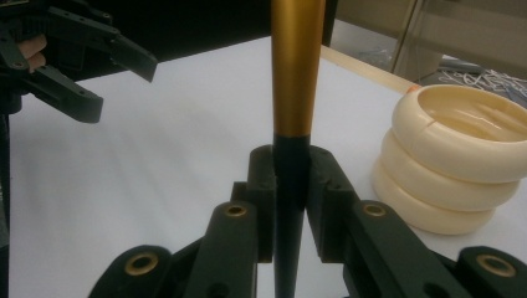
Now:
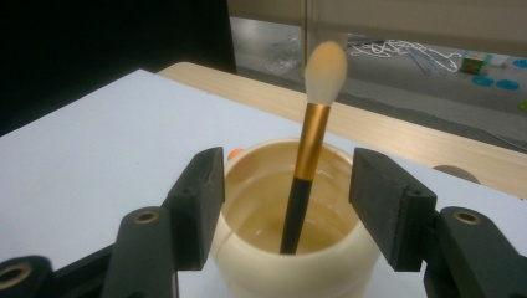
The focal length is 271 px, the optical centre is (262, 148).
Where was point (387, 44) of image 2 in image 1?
[482, 77]
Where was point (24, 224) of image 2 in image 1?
[203, 118]
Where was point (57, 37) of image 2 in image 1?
[197, 1]
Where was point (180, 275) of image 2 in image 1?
hidden
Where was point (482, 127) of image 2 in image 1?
out of view
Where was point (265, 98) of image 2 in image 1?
[384, 82]
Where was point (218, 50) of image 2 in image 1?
hidden
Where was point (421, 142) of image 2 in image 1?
out of view
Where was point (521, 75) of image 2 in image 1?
out of view
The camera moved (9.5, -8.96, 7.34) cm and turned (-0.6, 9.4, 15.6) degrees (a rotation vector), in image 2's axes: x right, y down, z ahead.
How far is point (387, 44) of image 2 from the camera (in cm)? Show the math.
Same point in image 1: (482, 77)
Lens distortion: small
Without the rotation = (482, 77) rotated by (0.6, -9.4, -15.6) degrees = (394, 36)
Parallax in y = 36 - 44 = -8 px, too small to triangulate
Estimated depth: about 199.2 cm
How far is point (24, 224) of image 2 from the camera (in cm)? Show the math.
Same point in image 1: (203, 118)
Lens distortion: small
Without the rotation = (203, 118) rotated by (0.6, -9.4, -15.6) degrees = (148, 138)
Parallax in x = 148 - 24 = 124 px
Pixels from centre = 148 - 262 = -114 px
Depth = (focal length * move right - pixels from centre * move ahead) / parallax = (271 * 9.5 - (-114) * 7.34) / 124 = (2574.5 - (-836.76)) / 124 = 3411.26 / 124 = 27.5 cm
